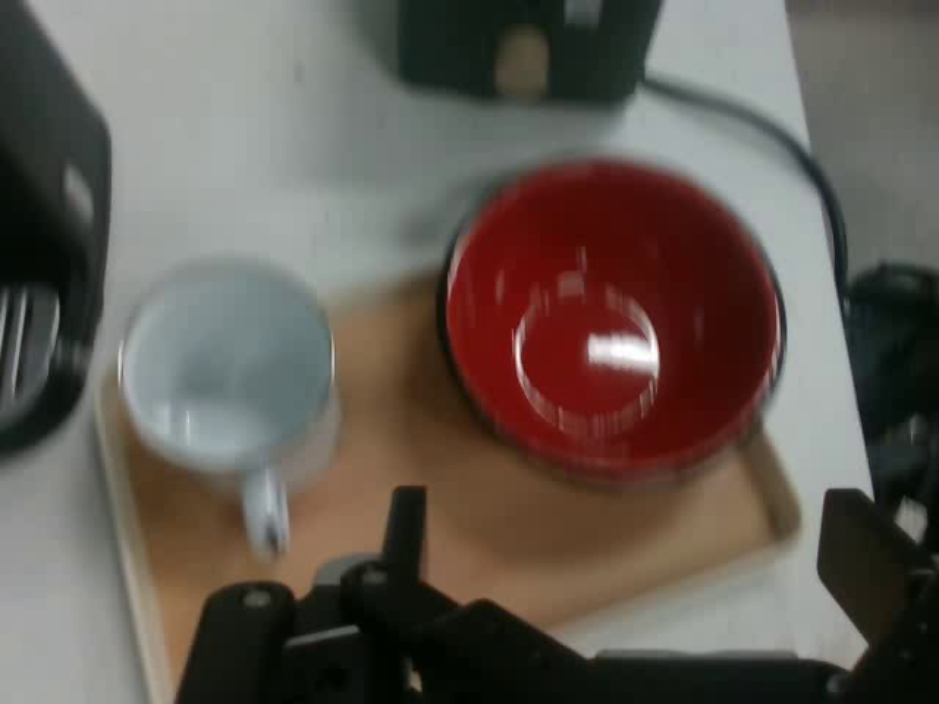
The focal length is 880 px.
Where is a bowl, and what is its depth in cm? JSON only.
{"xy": [609, 314], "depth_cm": 45.6}
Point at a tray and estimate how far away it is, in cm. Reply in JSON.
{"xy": [442, 514], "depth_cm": 42.5}
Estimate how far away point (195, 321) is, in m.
0.354
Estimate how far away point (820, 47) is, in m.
1.235
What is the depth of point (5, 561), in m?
0.409
